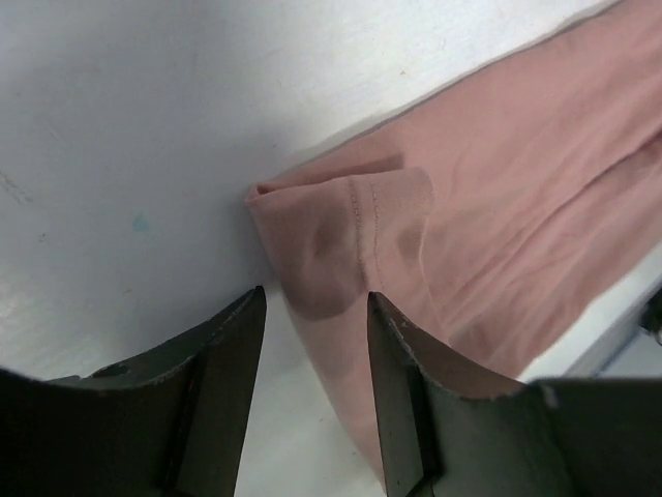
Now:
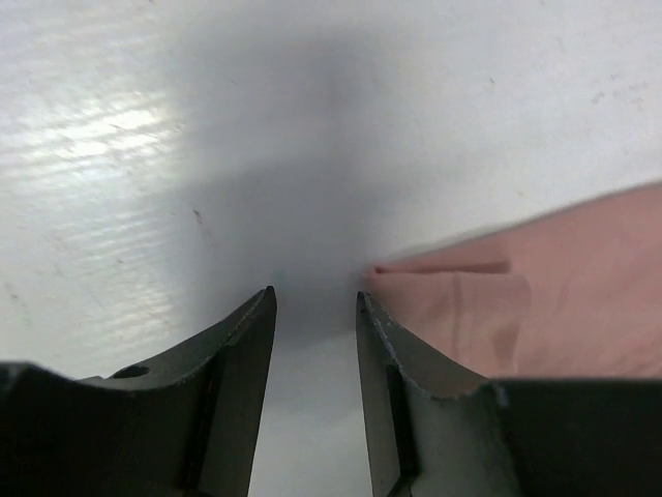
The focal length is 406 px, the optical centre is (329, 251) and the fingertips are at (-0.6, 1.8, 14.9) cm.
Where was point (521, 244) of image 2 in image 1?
[411, 132]
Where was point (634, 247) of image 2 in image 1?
[512, 118]
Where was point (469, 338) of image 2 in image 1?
[373, 245]
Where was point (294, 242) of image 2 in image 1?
[148, 177]
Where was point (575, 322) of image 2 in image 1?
[468, 204]
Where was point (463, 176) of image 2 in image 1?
[341, 59]
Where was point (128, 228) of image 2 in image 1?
out of view
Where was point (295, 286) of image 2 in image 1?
[163, 233]
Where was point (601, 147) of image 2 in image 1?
[477, 9]
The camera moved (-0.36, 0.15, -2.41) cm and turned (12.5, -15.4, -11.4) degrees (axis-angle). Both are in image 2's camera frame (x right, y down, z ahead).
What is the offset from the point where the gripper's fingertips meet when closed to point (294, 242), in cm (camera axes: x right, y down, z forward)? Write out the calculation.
Same point in image 1: (148, 177)
Lens distortion: small
Corrected for the turn = (148, 177) rotated by (-12.5, 15.4, 11.4) degrees = (277, 248)
Disparity in x = 277 - 294 = -17 px
Pixels from centre = 277 - 329 = -52 px
Depth = (focal length * move right - pixels from centre * move ahead) / disparity = (406 * (-0.36) - (-52) * (-2.41)) / (-17) = (-146.16 - 125.32) / (-17) = -271.48 / (-17) = 16.0 cm
Right of the camera = (x - centre x) * depth / focal length = (294 - 329) * 16.0 / 406 = -1.4 cm
Down from the camera = (y - centre y) * depth / focal length = (242 - 251) * 16.0 / 406 = -0.4 cm
From the fingertips = (right, down, depth) - fingertips = (-1.4, -0.4, 16.0) - (-0.6, 1.8, 14.9) = (-0.8, -2.2, 1.1) cm
If I closed now, would that point be between the fingertips? no
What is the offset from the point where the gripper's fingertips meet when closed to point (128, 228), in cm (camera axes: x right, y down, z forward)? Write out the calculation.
Same point in image 1: out of view, so can't triangulate
Depth ~ 13.3 cm
Right of the camera = (x - centre x) * depth / focal length = (128 - 329) * 13.3 / 406 = -6.6 cm
Down from the camera = (y - centre y) * depth / focal length = (228 - 251) * 13.3 / 406 = -0.8 cm
From the fingertips = (right, down, depth) - fingertips = (-6.6, -0.8, 13.3) - (-0.6, 1.8, 14.9) = (-6.0, -2.6, -1.6) cm
If I closed now, would that point be between the fingertips? no
